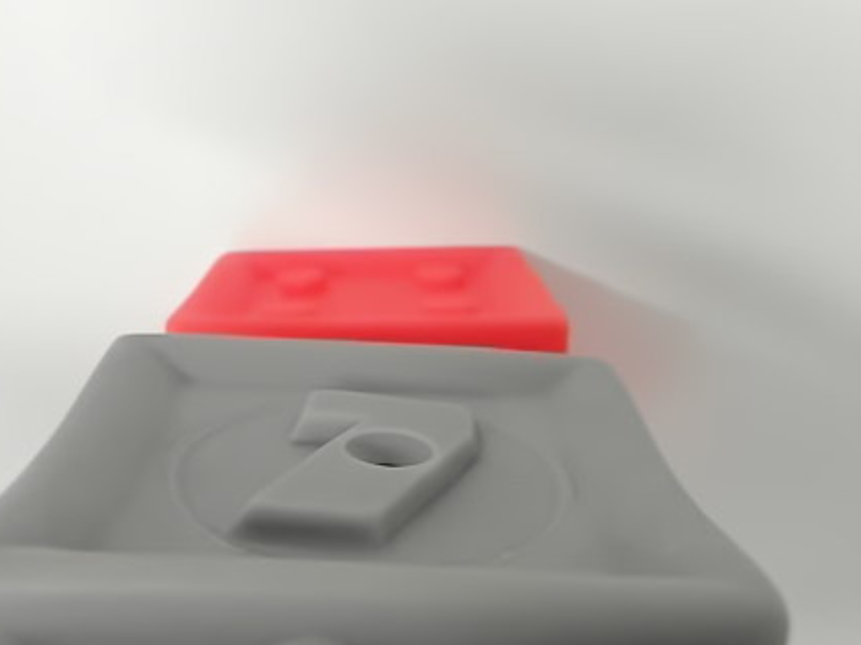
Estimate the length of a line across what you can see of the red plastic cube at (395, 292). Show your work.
Actual size ≈ 5.4 cm
Endpoints: (200, 283), (553, 300)
Size in the image = √((553 - 200)² + (300 - 283)²) = 353 px
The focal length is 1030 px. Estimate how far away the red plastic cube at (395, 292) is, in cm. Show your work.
Distance from the camera = focal length × actual size / size in the image = 1030 × 5.4 / 353 = 15.8 cm
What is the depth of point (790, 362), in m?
0.189
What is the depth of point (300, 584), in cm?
7.3
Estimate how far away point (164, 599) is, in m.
0.072
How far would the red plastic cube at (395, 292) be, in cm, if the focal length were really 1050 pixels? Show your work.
Distance from the camera = focal length × actual size / size in the image = 1050 × 5.4 / 353 = 16.1 cm
